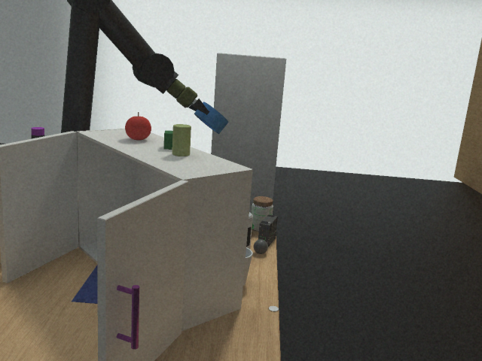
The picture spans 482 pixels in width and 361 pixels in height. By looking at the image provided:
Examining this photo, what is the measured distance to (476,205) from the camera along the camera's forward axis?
16.009 feet

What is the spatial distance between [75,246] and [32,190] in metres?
0.230

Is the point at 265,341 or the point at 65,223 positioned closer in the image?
the point at 265,341

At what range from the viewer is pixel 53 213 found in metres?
1.175

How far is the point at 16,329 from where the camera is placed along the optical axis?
924 millimetres

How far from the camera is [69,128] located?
1.344m

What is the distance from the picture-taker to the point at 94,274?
1.154 meters

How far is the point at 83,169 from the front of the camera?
1232 mm

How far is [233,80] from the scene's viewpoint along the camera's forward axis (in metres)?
3.339

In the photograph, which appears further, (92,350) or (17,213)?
(17,213)

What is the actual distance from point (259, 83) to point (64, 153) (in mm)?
2311

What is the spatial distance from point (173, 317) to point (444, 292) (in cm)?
258.6

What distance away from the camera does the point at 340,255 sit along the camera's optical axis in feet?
11.351

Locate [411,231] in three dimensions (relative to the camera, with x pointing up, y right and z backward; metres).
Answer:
(-0.420, 1.408, -4.037)

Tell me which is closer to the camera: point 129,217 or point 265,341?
point 129,217

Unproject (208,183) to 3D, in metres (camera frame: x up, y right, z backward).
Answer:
(-0.005, -0.061, -0.903)

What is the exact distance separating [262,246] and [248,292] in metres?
0.208

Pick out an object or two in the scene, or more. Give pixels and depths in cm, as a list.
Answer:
- ball (260, 247): 131.2 cm
- jar (260, 210): 146.2 cm
